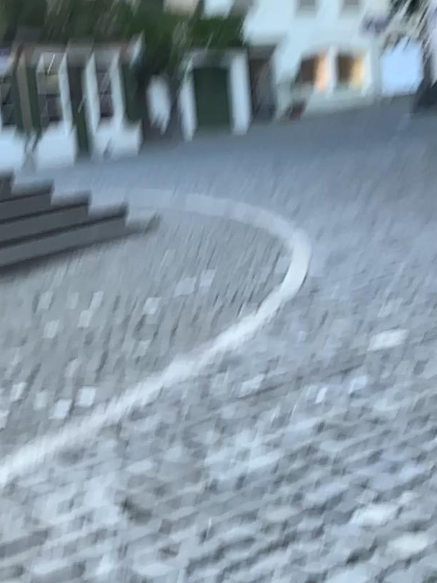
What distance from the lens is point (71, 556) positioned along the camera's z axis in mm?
3464

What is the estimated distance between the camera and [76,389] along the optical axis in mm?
4886

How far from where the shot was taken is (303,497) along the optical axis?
147 inches

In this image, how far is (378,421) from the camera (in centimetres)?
437
